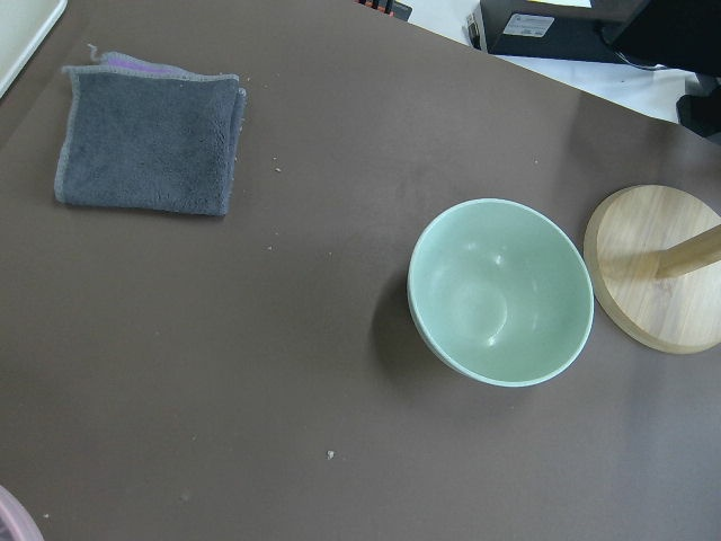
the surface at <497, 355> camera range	38 cm
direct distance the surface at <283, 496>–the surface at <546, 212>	31 cm
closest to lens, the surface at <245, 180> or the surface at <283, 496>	the surface at <283, 496>
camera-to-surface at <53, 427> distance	34 cm
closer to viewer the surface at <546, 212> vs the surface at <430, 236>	the surface at <430, 236>
